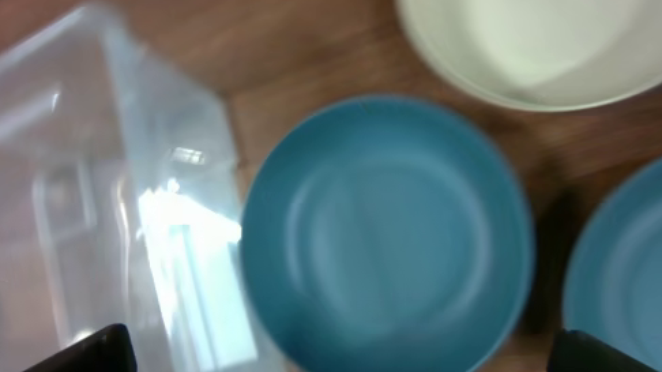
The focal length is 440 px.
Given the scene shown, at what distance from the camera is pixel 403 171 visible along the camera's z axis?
1.104 ft

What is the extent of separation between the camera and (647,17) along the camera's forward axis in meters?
0.279

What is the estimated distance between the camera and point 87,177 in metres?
0.458

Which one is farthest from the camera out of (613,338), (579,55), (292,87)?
(292,87)

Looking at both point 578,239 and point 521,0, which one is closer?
point 578,239

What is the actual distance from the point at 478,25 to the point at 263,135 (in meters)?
0.196

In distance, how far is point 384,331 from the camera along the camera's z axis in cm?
33.0

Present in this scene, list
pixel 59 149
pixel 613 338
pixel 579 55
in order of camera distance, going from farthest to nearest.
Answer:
pixel 59 149
pixel 579 55
pixel 613 338

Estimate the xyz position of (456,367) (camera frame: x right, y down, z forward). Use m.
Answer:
(0.082, 0.118, 0.284)

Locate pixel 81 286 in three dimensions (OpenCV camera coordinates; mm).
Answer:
(-247, 100, 449)

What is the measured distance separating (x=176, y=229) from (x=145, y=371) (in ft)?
0.437

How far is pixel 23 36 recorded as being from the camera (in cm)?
51.6

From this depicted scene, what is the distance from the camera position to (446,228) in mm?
322

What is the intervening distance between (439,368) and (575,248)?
119 millimetres

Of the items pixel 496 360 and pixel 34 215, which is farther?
pixel 34 215

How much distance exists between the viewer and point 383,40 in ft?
1.163

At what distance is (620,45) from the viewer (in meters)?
0.287

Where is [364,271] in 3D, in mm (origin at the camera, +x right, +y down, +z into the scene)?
(26, 67, 343)

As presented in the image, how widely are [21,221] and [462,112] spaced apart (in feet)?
1.543

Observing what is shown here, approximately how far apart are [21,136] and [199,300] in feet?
0.709

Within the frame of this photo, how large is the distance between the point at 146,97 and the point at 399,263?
21.1cm

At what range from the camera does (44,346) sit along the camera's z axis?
46.0 centimetres

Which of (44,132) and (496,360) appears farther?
(44,132)
